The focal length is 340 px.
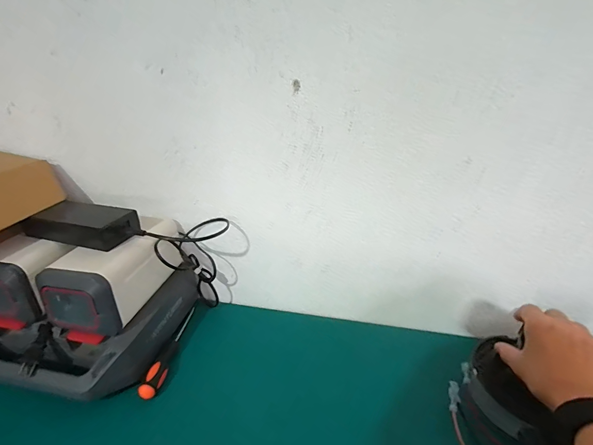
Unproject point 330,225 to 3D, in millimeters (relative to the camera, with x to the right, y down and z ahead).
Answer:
(49, 4, 517)

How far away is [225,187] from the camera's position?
545mm

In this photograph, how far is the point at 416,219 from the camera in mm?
493

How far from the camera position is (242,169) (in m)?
0.523

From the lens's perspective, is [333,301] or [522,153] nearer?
[522,153]

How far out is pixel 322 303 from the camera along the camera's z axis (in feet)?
1.928

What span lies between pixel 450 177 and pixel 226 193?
12.88 inches

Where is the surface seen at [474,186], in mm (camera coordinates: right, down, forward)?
(227, -46, 458)

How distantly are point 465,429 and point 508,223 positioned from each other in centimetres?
26.0

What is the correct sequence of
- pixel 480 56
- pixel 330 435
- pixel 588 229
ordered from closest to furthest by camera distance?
pixel 480 56 → pixel 588 229 → pixel 330 435

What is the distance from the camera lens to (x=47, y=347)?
0.438 meters

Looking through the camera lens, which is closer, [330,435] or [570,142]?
[570,142]

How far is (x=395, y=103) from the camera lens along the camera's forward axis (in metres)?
0.444

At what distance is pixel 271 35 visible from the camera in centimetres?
43.5

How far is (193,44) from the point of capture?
1.493 feet

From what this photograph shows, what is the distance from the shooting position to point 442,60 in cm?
41.8

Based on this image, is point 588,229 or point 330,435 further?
point 330,435

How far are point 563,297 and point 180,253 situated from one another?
56.9 cm

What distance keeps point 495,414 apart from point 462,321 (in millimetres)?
162

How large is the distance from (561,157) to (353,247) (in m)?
0.274

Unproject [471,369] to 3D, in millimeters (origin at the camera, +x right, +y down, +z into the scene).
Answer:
(211, 179, 432)

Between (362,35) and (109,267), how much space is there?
0.431 meters

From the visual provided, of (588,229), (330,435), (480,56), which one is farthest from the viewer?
(330,435)
